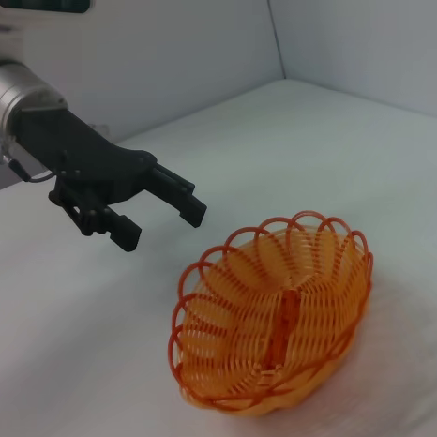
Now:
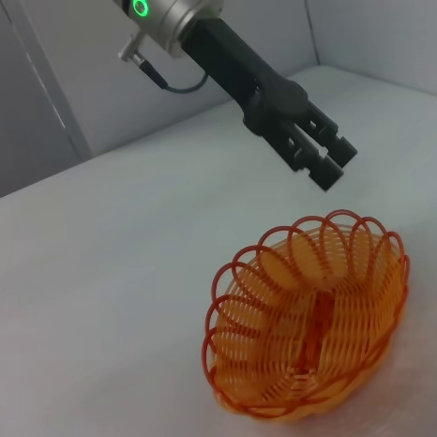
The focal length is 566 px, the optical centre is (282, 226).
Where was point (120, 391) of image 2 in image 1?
[83, 395]
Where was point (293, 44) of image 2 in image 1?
[258, 59]
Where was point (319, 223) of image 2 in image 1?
[285, 224]
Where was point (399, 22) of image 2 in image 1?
[362, 37]
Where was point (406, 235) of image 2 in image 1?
[371, 237]
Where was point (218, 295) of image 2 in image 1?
[184, 294]
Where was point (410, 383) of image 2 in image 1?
[376, 375]
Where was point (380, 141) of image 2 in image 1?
[344, 149]
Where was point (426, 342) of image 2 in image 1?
[391, 336]
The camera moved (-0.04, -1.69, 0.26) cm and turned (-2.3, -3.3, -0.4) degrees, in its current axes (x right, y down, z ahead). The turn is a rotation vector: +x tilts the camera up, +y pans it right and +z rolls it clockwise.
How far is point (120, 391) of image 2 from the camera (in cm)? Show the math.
In image 1: (83, 395)
Lens distortion: small
With the camera's turn undone = (83, 395) rotated by (2.3, 3.3, 0.4) degrees = (120, 366)
Shift in y = 366 - 391 = -25 px
Pixels from centre = 366 - 226 = 140 px
Depth = (focal length * move down - pixels from centre * move ahead) / shift = (566 * (-1.69) - 140 * 0.26) / (-25) = (-956.54 - 36.4) / (-25) = -992.94 / (-25) = 39.7 cm
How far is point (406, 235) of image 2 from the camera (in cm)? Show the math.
In image 1: (371, 237)
Lens distortion: small
With the camera's turn undone = (371, 237) rotated by (2.3, 3.3, 0.4) degrees = (405, 215)
Shift in y = 215 - 235 = -20 px
Pixels from centre = 215 - 226 = -11 px
Depth = (focal length * move down - pixels from centre * move ahead) / shift = (566 * (-1.69) - (-11) * 0.26) / (-20) = (-956.54 - (-2.86)) / (-20) = -953.68 / (-20) = 47.7 cm
